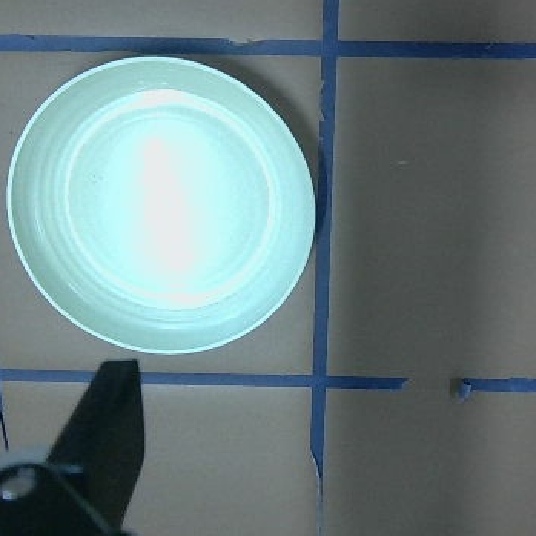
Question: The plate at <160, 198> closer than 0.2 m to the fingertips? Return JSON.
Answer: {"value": false}

